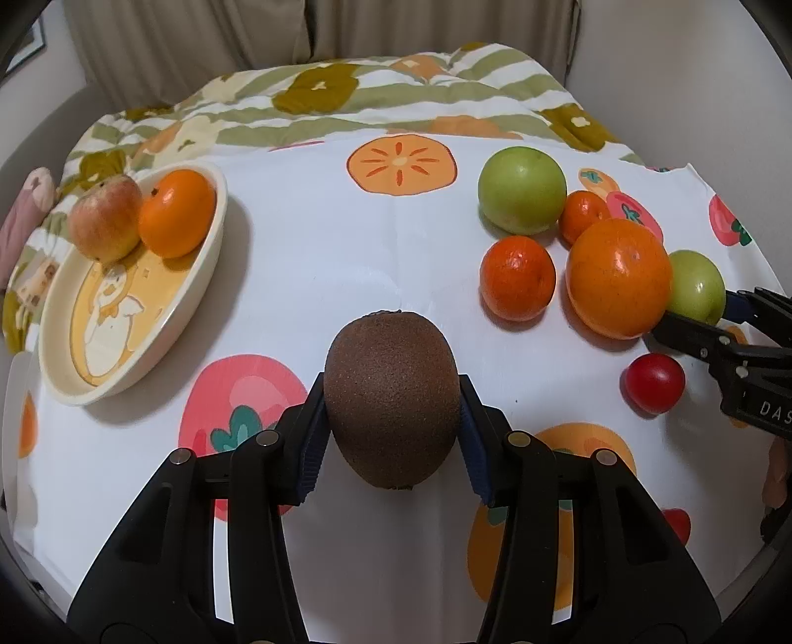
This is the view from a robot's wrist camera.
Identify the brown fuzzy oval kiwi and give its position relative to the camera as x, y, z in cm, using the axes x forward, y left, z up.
[8.9, 0.0, -2.9]
